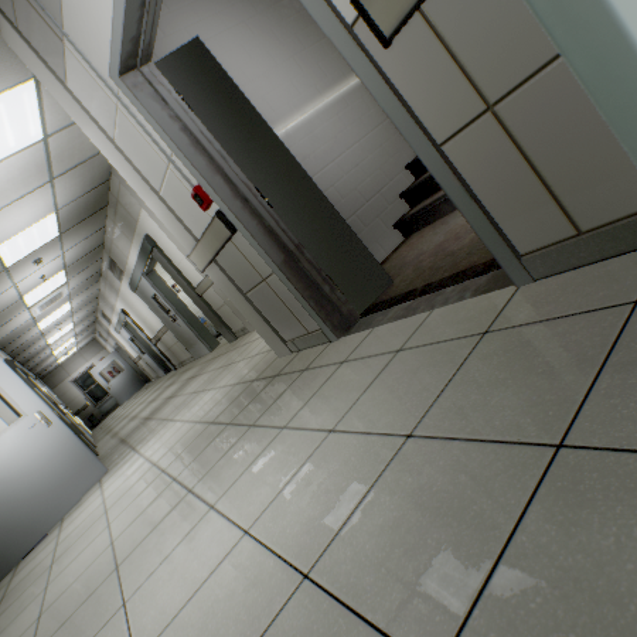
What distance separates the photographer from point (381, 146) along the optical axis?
4598 mm

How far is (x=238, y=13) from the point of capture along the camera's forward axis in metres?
4.11

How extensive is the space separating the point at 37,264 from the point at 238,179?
21.2 ft

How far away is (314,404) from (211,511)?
0.69m

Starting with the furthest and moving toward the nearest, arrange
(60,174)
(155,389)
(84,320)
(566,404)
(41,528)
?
(84,320) → (155,389) → (60,174) → (41,528) → (566,404)

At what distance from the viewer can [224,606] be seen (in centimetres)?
133

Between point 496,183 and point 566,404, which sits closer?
point 566,404

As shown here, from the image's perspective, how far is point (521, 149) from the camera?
146 centimetres

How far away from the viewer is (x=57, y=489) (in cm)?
471

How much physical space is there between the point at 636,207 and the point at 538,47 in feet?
1.75

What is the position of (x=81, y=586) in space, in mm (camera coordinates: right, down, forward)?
(-1302, 1468, 2402)

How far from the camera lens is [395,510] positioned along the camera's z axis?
117 centimetres

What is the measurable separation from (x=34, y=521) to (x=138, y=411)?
19.5 ft

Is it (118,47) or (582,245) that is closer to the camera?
(582,245)

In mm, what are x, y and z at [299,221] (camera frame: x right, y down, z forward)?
(-137, -649, 3027)

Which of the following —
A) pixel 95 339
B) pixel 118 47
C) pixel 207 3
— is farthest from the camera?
pixel 95 339

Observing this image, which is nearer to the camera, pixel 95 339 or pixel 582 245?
pixel 582 245

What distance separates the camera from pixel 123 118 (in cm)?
298

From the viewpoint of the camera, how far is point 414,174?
4.70m

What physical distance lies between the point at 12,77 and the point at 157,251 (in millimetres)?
3972

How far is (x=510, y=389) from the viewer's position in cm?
127

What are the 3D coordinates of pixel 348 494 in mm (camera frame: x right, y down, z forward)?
(88, 533, 1378)

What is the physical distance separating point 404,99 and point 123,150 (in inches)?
97.9
